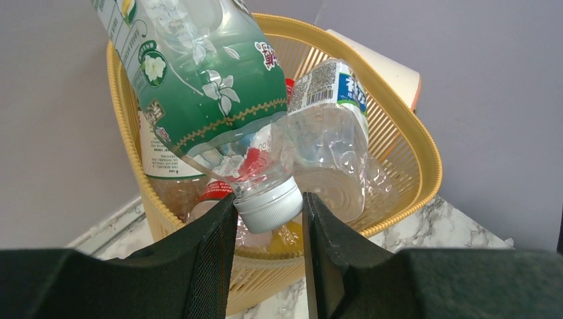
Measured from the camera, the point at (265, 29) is 317mm away.
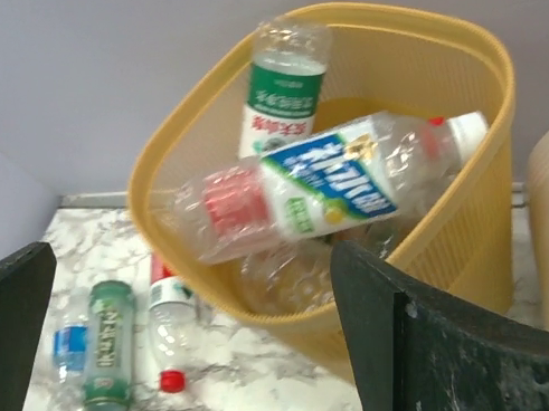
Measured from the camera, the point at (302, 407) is 544mm away.
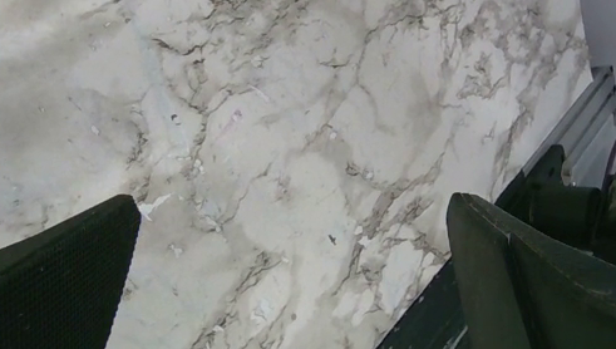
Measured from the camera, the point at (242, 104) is 294mm away.
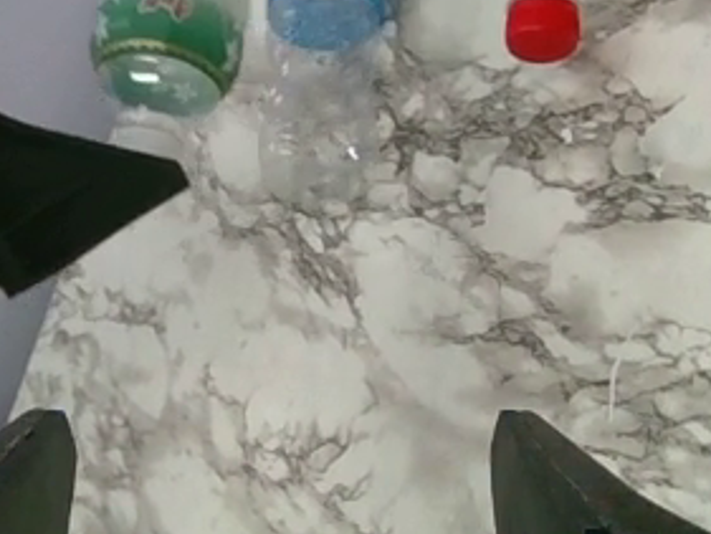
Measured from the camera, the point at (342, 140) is 627mm away.
